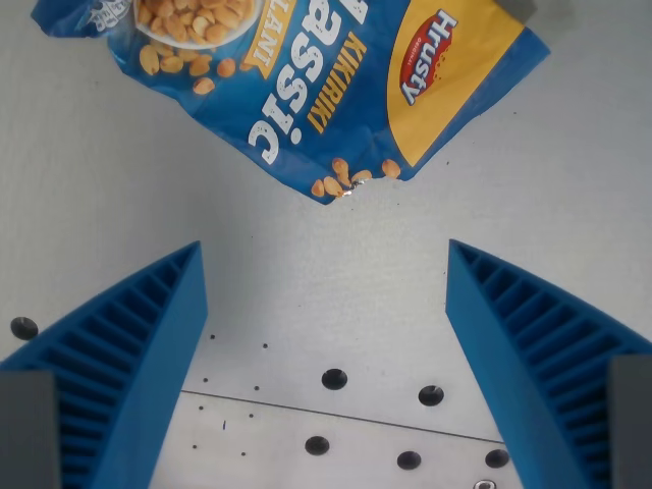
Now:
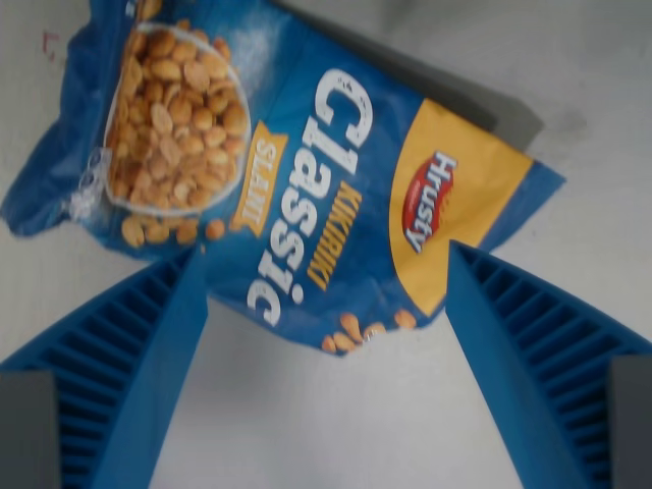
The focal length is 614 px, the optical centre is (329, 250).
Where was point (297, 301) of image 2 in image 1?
[295, 142]
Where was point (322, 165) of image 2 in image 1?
[334, 13]
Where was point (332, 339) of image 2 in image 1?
[322, 183]
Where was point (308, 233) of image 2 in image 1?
[312, 80]
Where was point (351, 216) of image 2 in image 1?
[354, 67]
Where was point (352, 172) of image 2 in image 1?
[361, 23]
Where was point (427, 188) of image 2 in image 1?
[427, 45]
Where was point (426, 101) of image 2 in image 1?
out of view
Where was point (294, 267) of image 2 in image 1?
[296, 111]
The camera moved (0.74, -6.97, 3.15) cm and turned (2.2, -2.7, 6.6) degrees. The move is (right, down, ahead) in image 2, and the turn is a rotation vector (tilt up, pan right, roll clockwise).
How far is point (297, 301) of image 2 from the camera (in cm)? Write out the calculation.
In image 1: (295, 142)
Lens distortion: small
Without the rotation = (295, 142) rotated by (-2.2, 2.7, -6.6) degrees = (313, 169)
Parallax in y = 169 − 301 = -132 px
Pixels from centre = 169 − 250 = -81 px
Depth = (focal length × move down − pixels from centre × move ahead) / parallax = (614 × (-6.97) − (-81) × 3.15) / (-132) = (-4279.58 − (-255.15)) / (-132) = -4024.43 / (-132) = 30.5 cm
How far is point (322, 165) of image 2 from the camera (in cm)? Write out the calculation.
In image 1: (334, 13)
Lens distortion: small
Without the rotation = (334, 13) rotated by (-2.2, 2.7, -6.6) degrees = (337, 39)
Parallax in y = 39 − 165 = -126 px
Pixels from centre = 39 − 250 = -211 px
Depth = (focal length × move down − pixels from centre × move ahead) / parallax = (614 × (-6.97) − (-211) × 3.15) / (-126) = (-4279.58 − (-664.65)) / (-126) = -3614.93 / (-126) = 28.7 cm
